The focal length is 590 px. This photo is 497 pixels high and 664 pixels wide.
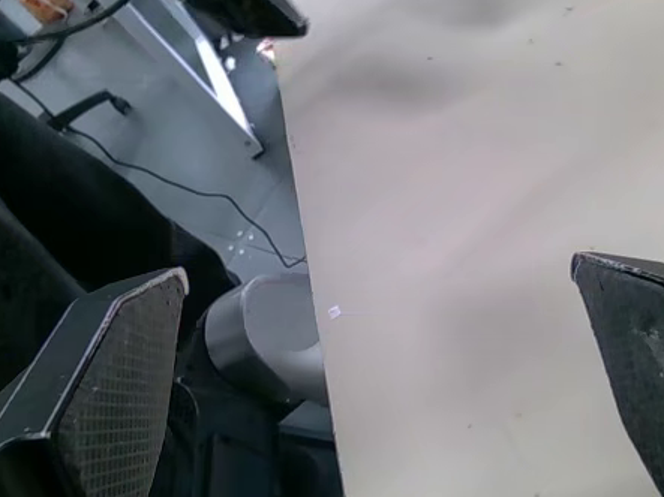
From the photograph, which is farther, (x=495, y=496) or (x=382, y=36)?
(x=382, y=36)

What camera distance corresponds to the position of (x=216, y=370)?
0.376 metres

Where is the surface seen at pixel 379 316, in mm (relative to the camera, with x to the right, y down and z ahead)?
(18, 25, 217)

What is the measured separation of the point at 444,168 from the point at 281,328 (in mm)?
200

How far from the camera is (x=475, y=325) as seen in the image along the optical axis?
0.638 feet

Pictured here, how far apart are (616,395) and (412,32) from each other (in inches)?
9.43

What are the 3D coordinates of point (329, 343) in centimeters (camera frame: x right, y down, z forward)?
(-0.1, 3.6, 22.4)

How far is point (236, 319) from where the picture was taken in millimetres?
381

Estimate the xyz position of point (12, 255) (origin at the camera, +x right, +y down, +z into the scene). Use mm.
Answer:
(-116, 2, 212)

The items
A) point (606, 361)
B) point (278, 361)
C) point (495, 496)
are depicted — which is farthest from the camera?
point (278, 361)

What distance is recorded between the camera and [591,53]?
22.6 cm

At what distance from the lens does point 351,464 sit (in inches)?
7.59

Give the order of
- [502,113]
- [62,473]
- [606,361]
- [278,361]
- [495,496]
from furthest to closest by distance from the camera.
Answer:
[278,361] > [502,113] > [495,496] > [606,361] > [62,473]

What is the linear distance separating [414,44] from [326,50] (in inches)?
2.35

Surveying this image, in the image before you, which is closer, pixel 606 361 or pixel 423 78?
pixel 606 361

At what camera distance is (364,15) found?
320mm

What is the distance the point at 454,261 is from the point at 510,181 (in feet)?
0.121

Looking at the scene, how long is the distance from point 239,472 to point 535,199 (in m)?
0.214

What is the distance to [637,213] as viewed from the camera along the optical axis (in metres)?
0.184

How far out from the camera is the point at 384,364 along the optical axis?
0.206 metres

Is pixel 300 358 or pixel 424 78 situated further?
pixel 300 358

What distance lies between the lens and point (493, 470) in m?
0.168
